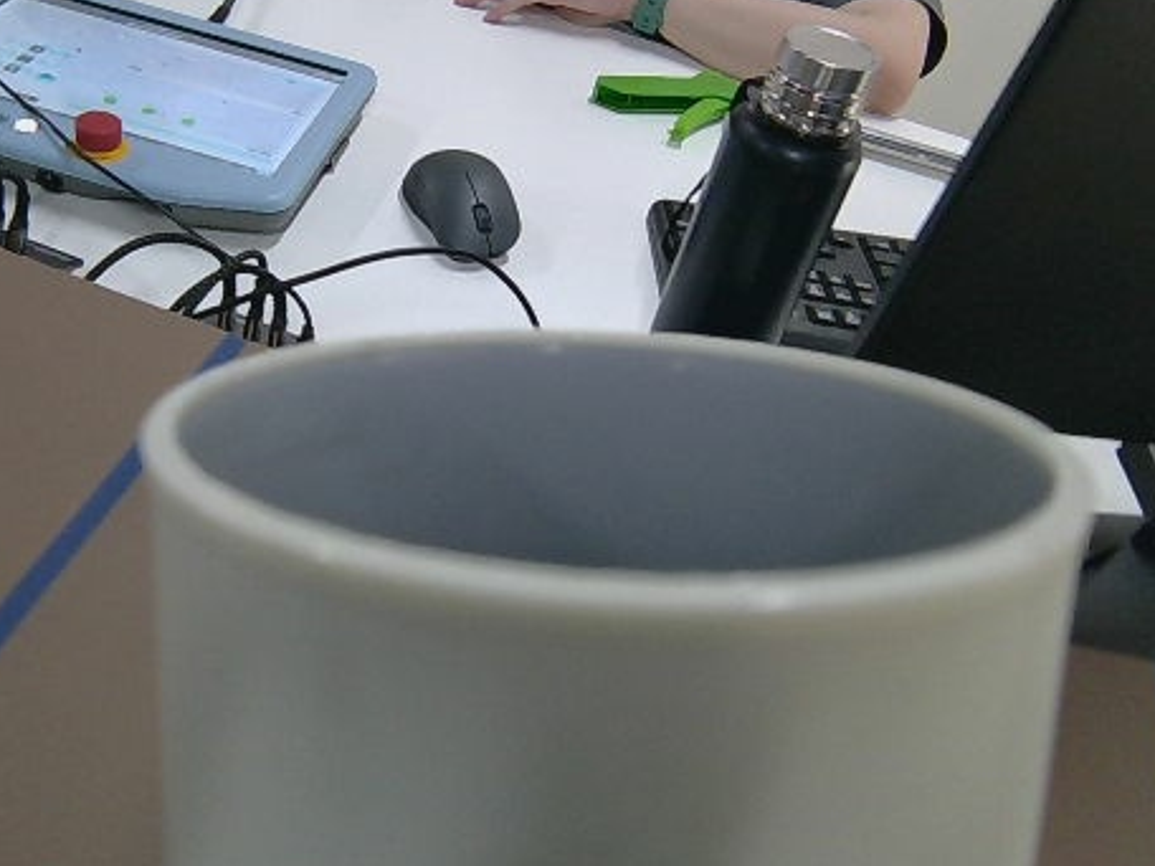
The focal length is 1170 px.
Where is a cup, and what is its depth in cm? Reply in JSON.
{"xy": [561, 631], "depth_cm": 7.9}
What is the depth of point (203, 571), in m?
0.091
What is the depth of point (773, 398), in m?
0.136
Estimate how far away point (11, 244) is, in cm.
63.8
